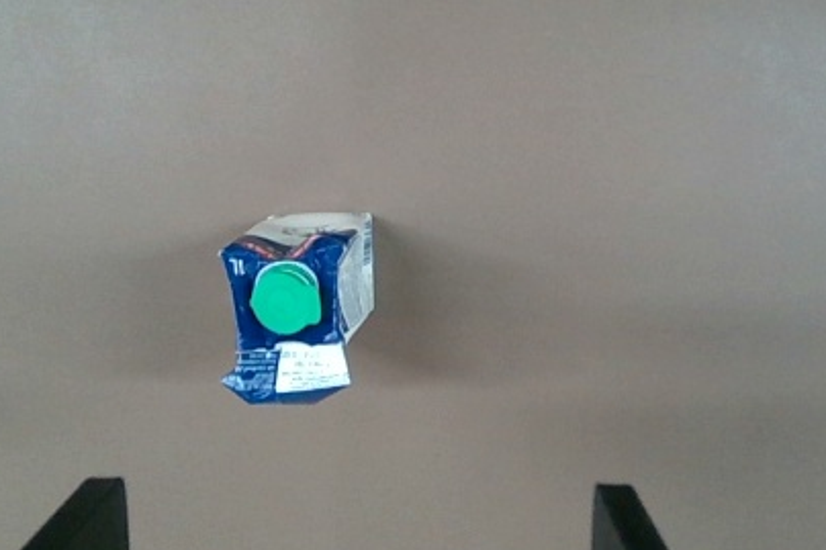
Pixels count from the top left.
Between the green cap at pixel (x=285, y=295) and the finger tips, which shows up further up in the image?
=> The green cap at pixel (x=285, y=295) is further up in the image.
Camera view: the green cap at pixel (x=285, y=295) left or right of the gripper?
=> Left.
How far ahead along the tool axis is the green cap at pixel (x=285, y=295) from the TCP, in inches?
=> It's 8.2 inches.
